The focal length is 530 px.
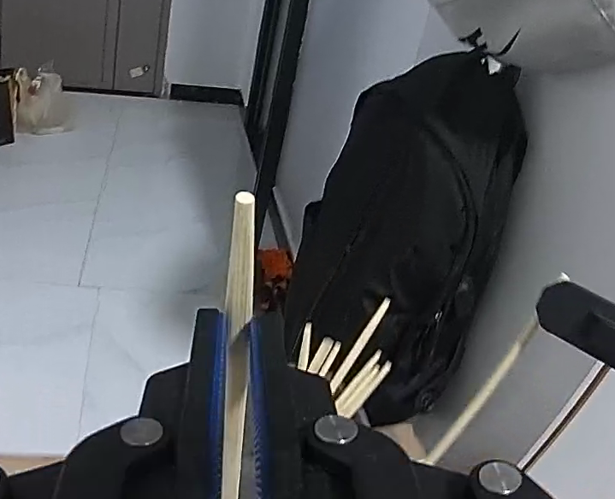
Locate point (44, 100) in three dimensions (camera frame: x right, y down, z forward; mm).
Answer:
(-988, -557, 1754)

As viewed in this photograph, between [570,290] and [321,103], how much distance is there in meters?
1.15

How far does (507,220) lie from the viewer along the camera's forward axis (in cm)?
55.0

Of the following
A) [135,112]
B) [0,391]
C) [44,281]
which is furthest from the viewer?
[135,112]

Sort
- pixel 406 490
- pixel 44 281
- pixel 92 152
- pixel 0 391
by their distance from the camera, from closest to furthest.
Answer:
pixel 406 490 → pixel 0 391 → pixel 44 281 → pixel 92 152

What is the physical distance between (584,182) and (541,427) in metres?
0.24

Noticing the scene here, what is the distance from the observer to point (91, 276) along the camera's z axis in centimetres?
123.7

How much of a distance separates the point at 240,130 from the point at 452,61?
1.78 meters

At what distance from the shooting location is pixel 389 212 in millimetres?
522

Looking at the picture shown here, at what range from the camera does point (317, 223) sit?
684mm

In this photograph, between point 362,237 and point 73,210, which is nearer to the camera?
point 362,237

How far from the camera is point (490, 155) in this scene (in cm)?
48.0

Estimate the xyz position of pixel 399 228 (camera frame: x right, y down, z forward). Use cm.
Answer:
(9.0, -1.9, 50.7)

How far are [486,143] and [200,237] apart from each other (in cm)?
112.1

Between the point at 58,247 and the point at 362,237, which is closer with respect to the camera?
the point at 362,237

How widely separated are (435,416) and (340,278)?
24.4 cm

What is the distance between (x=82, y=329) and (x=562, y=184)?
0.99 metres

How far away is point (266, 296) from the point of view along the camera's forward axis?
1.24m

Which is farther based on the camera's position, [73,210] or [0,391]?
[73,210]

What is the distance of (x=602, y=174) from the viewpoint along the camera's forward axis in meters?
0.41

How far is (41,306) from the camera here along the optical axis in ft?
3.60

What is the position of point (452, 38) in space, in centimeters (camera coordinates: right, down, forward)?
(21.0, -28.7, 67.6)

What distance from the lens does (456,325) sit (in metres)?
0.55
